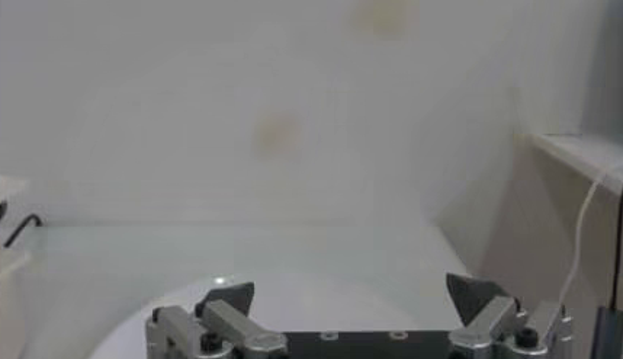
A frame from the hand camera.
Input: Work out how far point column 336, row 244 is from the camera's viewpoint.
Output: 68.8 cm
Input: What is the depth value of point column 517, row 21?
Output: 67.0 cm
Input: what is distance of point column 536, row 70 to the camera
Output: 69.4 cm
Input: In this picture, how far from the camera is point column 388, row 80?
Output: 68.8 cm
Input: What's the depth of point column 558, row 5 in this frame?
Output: 66.6 cm
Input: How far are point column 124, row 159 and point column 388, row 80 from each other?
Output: 39.9 cm
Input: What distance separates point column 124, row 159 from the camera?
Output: 70.9 cm
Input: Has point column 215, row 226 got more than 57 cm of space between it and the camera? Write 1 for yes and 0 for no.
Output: 1
